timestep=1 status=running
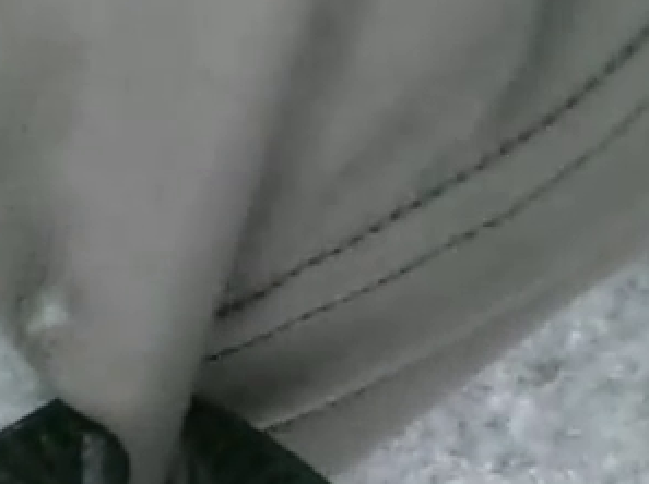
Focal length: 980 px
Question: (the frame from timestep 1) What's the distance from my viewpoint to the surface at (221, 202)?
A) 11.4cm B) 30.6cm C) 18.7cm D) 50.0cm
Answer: A)

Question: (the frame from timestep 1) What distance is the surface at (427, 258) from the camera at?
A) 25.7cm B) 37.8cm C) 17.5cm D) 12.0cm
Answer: D)

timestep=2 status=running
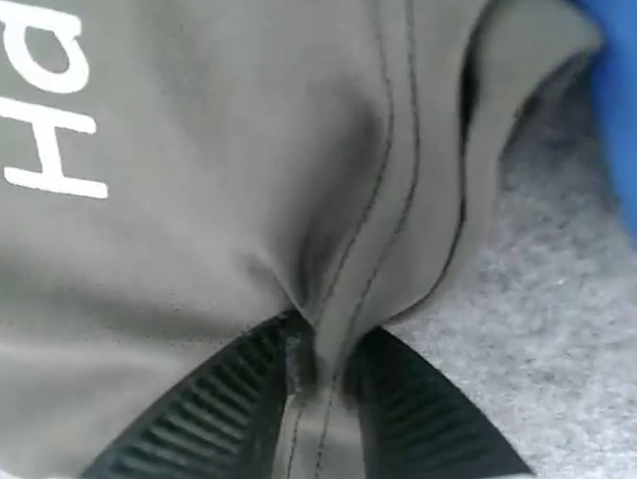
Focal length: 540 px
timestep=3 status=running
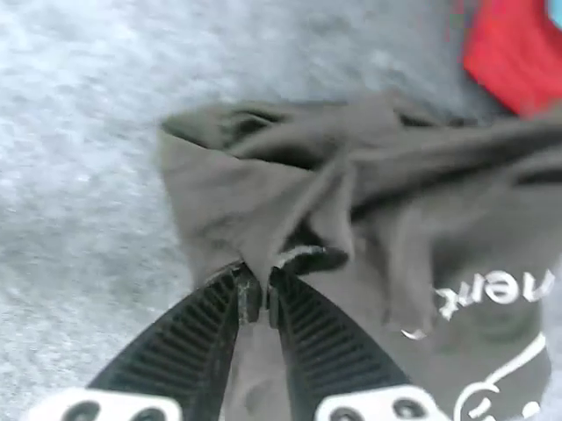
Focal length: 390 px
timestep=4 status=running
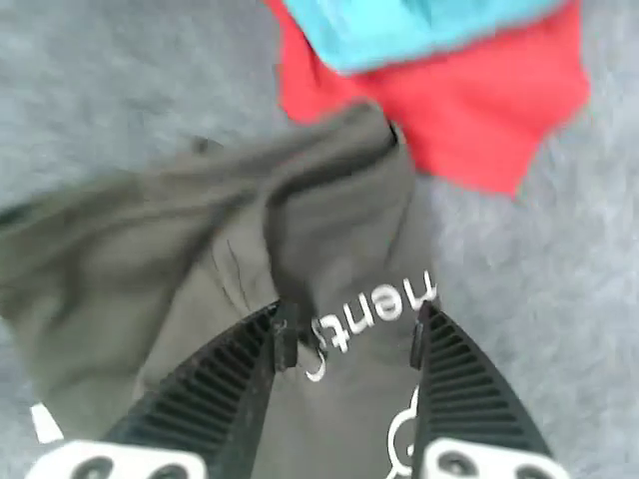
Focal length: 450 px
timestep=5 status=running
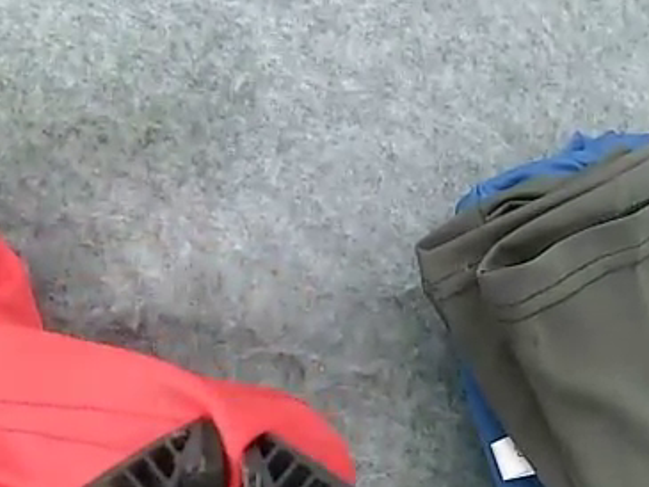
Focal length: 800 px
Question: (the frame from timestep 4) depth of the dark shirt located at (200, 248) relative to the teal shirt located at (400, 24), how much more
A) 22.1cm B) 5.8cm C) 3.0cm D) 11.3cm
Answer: C)

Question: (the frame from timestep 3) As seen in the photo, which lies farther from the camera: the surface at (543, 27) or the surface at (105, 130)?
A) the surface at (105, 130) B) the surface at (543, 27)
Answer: A)

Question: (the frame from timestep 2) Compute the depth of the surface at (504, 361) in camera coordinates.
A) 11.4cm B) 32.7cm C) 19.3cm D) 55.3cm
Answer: A)

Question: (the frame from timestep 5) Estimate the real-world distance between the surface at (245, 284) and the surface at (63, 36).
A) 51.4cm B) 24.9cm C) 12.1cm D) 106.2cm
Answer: C)

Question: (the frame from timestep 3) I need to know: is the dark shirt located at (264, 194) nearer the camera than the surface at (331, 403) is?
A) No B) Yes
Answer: A)

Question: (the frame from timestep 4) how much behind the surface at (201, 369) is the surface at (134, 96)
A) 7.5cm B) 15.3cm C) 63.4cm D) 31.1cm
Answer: A)

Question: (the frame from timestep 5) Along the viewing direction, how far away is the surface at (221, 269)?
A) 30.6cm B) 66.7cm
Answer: A)

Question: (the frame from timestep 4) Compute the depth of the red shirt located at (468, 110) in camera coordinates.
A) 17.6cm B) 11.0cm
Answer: A)

